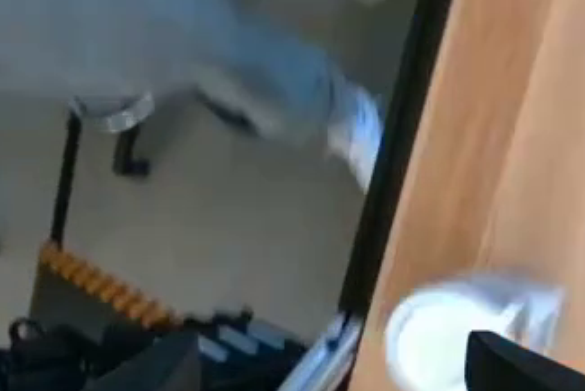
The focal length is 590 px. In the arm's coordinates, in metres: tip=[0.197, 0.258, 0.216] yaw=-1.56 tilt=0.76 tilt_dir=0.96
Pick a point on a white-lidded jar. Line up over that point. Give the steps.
White-lidded jar: at (450, 339)
Going straight down, the gripper lands at: (582, 312)
Error right in the picture ≈ -0.023 m
Error up in the picture ≈ -0.007 m
Picture right, in the arm's axes = (cos(yaw), sin(yaw)) = (cos(-1.56), sin(-1.56)) = (0.011, -1.000)
Picture up, in the arm's axes = (-sin(yaw), cos(yaw)) = (1.000, 0.011)
Move = error right × picture right + error up × picture up = -0.023 × (0.011, -1.000) + (-0.007) × (1.000, 0.011) = (-0.007, 0.023) m
Goal = tip + move = (0.197, 0.258) + (-0.007, 0.023) = (0.190, 0.281) m
Distance to move = √((-0.007)² + 0.023²) = 0.024 m
Lined up already (within 0.02 m)? 0.024 ≥ 0.02, so no
